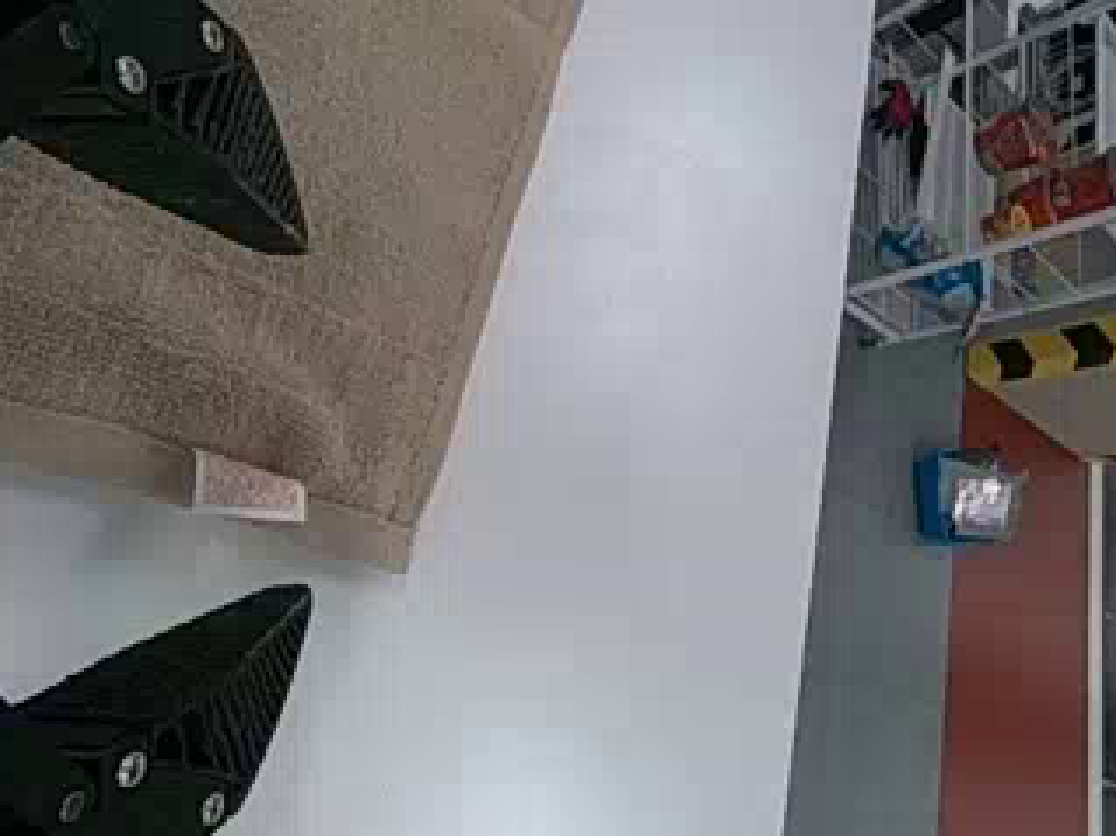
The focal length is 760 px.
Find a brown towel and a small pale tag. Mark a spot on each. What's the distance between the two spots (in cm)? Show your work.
Brown towel: at (169, 344), depth ≈ 19.8 cm
Small pale tag: at (239, 491), depth ≈ 19.4 cm
Offset in the image plane ≈ 4.3 cm
Depth offset = 19.8 - 19.4 = 0.4 cm
Straight-line distance = √(offset in the image plane² + depth offset²) = √(4.3² + 0.4²) = 4.3 cm
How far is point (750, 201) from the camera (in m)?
0.363
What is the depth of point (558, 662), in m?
0.265
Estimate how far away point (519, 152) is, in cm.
28.3
